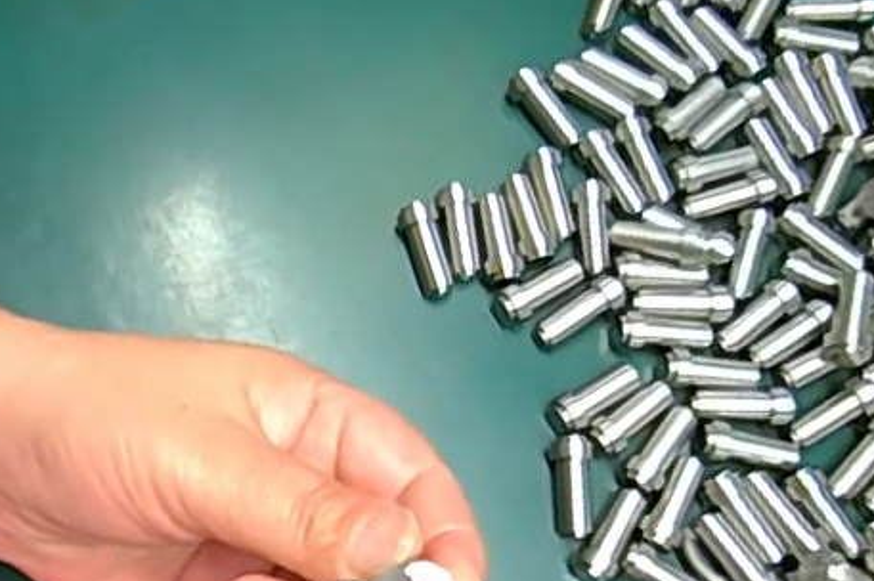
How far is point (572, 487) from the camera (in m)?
0.291
